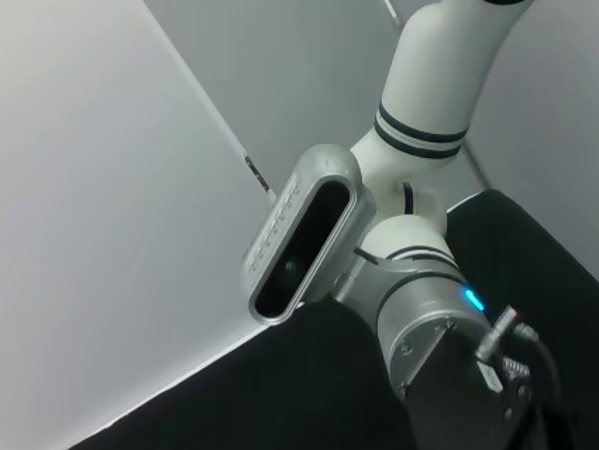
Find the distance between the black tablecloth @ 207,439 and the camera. around 79.0 centimeters
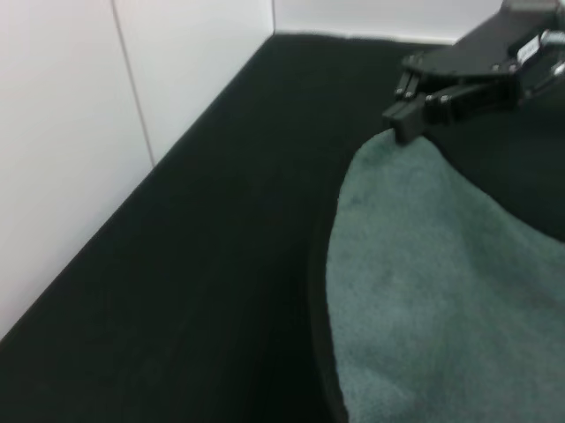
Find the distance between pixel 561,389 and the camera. around 34.2 centimeters
